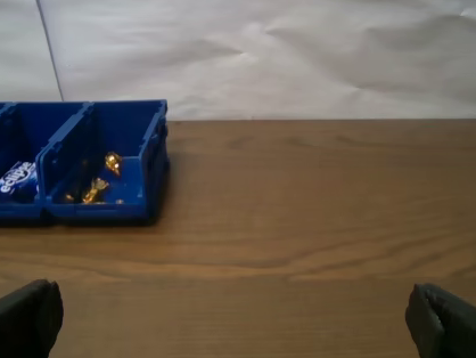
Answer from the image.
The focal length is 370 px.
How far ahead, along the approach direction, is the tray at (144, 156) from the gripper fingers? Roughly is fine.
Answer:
25cm or so.
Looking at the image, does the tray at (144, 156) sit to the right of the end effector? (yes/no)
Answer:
No.
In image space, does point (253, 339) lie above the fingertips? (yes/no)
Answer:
No.
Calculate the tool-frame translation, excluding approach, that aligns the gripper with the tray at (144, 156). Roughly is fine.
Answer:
It's 9cm left and 8cm down in the gripper's frame.
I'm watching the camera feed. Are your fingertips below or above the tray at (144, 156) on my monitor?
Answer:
The fingertips appear below the tray at (144, 156) in the frame.
